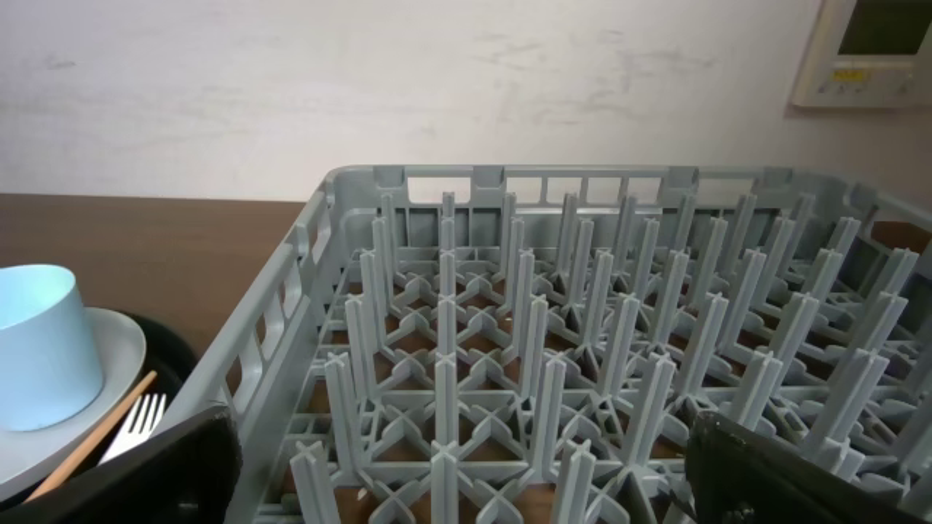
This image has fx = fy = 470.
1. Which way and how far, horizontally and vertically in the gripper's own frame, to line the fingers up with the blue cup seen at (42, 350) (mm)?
217 millimeters to the left and 71 millimeters down
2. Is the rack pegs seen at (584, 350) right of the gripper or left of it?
Right
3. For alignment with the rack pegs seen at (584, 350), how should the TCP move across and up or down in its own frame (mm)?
90 millimeters to the right and 136 millimeters down
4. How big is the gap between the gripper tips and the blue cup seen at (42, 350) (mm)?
Approx. 261 millimeters
